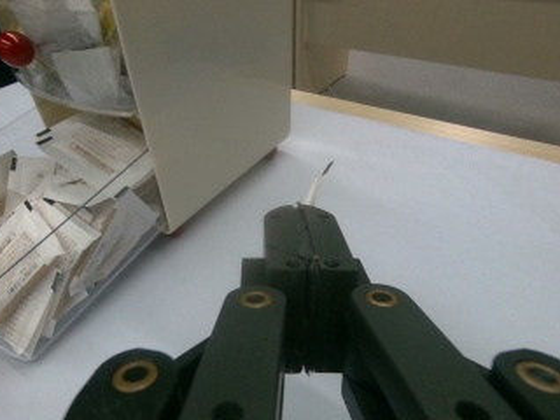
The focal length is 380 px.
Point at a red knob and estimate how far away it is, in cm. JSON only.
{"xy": [14, 48], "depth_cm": 19.1}
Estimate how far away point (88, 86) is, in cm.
19.8
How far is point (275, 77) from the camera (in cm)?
29.3
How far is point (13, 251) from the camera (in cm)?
20.9
